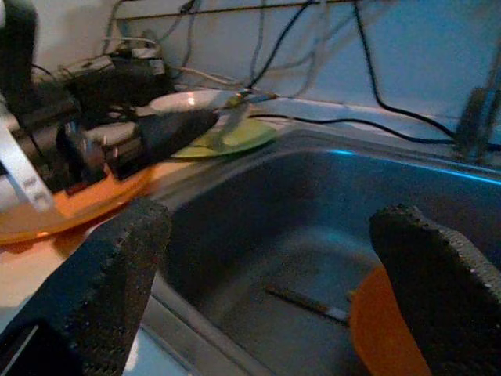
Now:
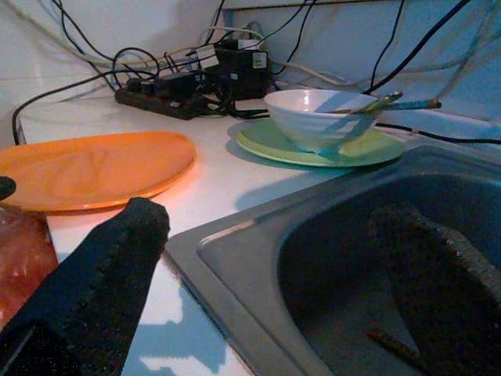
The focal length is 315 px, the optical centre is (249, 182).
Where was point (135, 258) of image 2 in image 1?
on the gripper
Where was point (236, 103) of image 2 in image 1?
[138, 109]
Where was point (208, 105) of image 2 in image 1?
[109, 114]
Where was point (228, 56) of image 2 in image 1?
[124, 66]
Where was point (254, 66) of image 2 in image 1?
[153, 72]
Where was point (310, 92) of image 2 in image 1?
[194, 94]
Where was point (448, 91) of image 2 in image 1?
[311, 82]
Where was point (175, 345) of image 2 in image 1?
hidden
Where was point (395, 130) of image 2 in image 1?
[276, 119]
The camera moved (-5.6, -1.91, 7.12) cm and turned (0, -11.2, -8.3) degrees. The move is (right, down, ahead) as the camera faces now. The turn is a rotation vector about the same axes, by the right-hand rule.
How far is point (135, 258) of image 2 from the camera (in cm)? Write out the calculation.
In image 1: it moves with the camera, so can't triangulate
Estimated depth ≈ 7.6 cm
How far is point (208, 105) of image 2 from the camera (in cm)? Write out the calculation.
In image 1: (109, 114)
Lens distortion: small
Without the rotation = (109, 114) rotated by (0, 11.2, 8.3) degrees = (188, 104)
Shift in x = 188 - 208 = -20 px
Pixels from centre = 188 - 249 = -61 px
Depth = (focal length · move right - pixels from centre · move ahead) / shift = (315 · (-5.6) - (-61) · 7.12) / (-20) = (-1764 - (-434.32)) / (-20) = -1329.68 / (-20) = 66.5 cm
